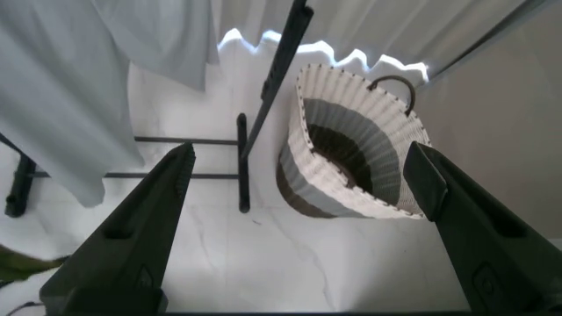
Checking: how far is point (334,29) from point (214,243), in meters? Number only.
1.111
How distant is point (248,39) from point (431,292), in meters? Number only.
1.375
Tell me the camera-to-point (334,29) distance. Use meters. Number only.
1.378
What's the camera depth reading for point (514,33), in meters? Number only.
1.080
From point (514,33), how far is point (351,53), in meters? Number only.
0.665
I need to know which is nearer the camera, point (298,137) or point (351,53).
point (298,137)
